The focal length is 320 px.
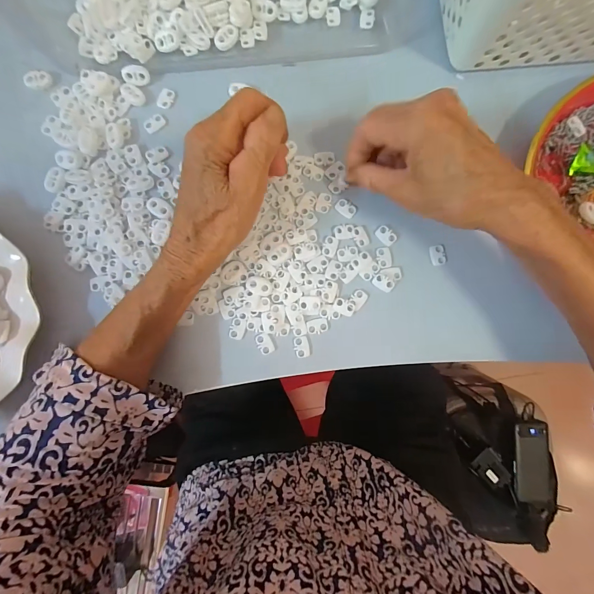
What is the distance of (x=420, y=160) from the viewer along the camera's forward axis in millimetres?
205

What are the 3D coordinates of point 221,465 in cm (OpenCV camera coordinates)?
(-9.5, 21.0, 40.4)

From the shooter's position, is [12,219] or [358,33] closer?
[12,219]

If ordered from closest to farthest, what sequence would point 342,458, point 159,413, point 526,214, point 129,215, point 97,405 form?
point 526,214 < point 97,405 < point 159,413 < point 129,215 < point 342,458

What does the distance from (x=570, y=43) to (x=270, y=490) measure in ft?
1.648

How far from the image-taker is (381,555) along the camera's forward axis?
0.267 metres

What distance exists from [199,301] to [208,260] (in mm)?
63

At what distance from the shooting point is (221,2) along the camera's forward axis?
27.3cm

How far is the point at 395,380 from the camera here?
1.614ft

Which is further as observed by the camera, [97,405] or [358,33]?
[358,33]

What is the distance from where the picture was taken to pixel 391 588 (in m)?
0.236

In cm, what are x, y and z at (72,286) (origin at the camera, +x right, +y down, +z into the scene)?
(-18.4, -0.9, 26.6)

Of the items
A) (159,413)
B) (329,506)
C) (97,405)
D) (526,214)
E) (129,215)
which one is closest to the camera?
(526,214)

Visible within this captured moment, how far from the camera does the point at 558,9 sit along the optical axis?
0.233 meters

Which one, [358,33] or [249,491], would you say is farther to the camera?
[249,491]

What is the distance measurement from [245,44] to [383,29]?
0.125 meters

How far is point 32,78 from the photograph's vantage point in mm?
277

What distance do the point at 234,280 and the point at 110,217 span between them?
0.380 ft

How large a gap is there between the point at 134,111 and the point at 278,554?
38.4cm

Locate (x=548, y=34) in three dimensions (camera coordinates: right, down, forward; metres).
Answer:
(0.202, -0.211, 0.260)

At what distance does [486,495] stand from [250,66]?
811 mm

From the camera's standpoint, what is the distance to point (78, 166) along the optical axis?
273mm

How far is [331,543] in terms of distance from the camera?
0.894ft
